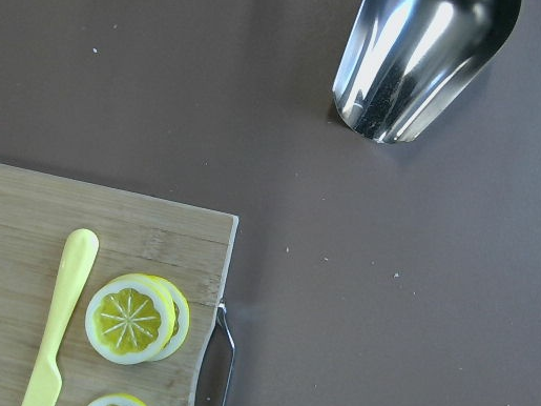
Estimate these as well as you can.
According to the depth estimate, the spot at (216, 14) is 360 mm from the camera.
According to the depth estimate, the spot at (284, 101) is 356 mm from the camera.
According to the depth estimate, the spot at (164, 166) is 363 mm from the camera.
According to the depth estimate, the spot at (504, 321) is 341 mm from the camera.
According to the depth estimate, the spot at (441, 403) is 345 mm from the camera.
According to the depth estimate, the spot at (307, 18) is 354 mm from the camera.
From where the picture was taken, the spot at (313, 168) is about 354 mm away.
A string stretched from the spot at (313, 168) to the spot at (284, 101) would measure 54 mm.
